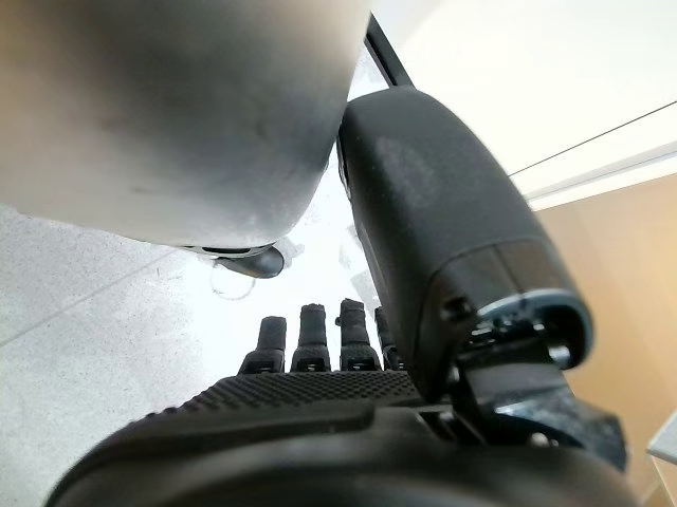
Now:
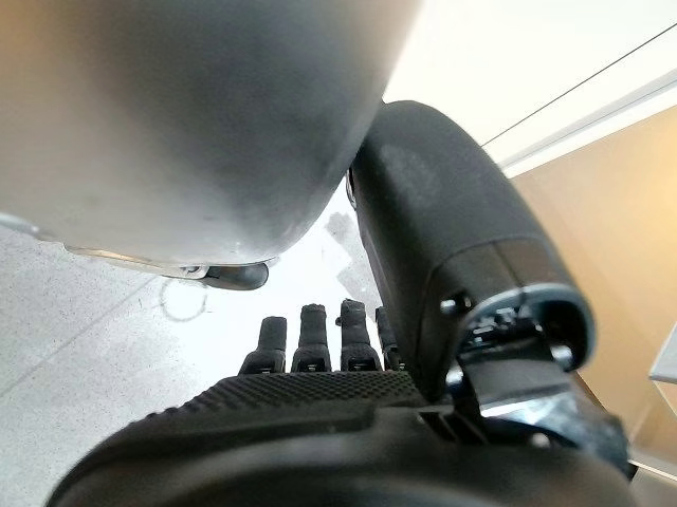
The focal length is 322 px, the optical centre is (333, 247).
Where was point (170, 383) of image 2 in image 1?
[172, 355]
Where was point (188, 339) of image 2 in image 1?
[196, 315]
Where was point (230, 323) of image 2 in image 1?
[237, 307]
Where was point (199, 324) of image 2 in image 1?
[208, 303]
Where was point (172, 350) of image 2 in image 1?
[179, 322]
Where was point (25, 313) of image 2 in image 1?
[52, 264]
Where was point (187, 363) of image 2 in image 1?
[191, 338]
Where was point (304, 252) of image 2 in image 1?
[319, 251]
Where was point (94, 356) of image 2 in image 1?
[107, 315]
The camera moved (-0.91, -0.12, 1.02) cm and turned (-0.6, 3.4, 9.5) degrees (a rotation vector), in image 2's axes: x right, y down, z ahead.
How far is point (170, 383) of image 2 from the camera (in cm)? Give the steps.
Same point in image 1: (172, 355)
Lens distortion: small
Without the rotation = (172, 355) rotated by (0.6, -3.4, -9.5) degrees = (169, 382)
Disparity in x = 169 − 170 = -1 px, too small to triangulate
Estimated depth ≈ 64.8 cm
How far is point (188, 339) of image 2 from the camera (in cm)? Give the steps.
Same point in image 1: (196, 315)
Lens distortion: small
Without the rotation = (196, 315) rotated by (0.6, -3.4, -9.5) degrees = (187, 337)
Disparity in y = 337 − 339 = -2 px, too small to triangulate
Estimated depth ≈ 66.3 cm
